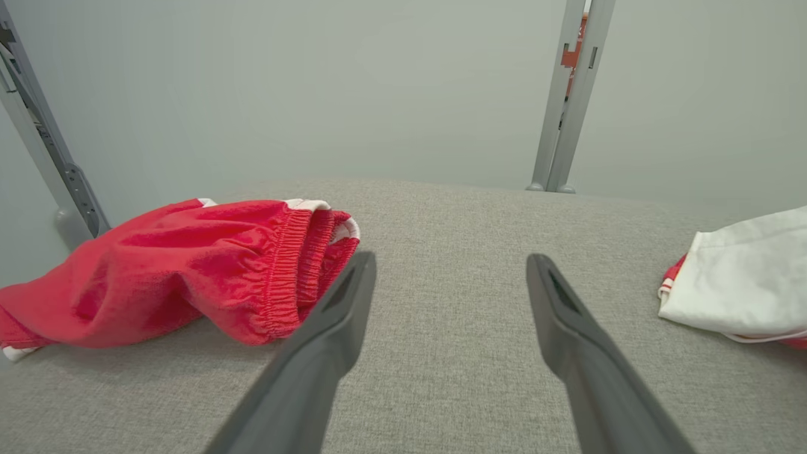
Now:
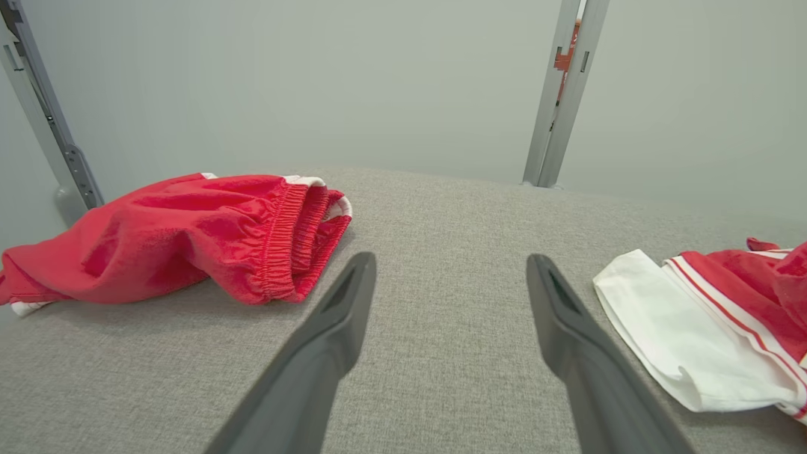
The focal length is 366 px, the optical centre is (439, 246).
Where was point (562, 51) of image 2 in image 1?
[569, 47]
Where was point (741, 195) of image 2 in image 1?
[758, 189]
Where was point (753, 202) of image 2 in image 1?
[771, 195]
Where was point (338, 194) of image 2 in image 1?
[344, 216]
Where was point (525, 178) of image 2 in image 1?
[534, 180]
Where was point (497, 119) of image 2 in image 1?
[504, 120]
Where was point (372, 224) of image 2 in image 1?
[381, 243]
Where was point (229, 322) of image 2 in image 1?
[232, 365]
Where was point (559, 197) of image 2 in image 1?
[575, 204]
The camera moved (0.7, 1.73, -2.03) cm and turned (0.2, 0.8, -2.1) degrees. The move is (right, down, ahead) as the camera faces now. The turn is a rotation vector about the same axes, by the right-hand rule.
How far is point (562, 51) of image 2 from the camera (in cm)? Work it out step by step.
Match in image 1: (569, 47)
Lens distortion: small
With the camera's turn undone = (569, 47) rotated by (-0.2, -0.8, 2.1) degrees = (570, 54)
Parallax in x = 570 − 562 = 8 px, too small to triangulate
Estimated depth ≈ 63.2 cm
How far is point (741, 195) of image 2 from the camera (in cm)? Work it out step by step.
Match in image 1: (758, 189)
Lens distortion: too large to triangulate
Estimated depth ≈ 76.5 cm
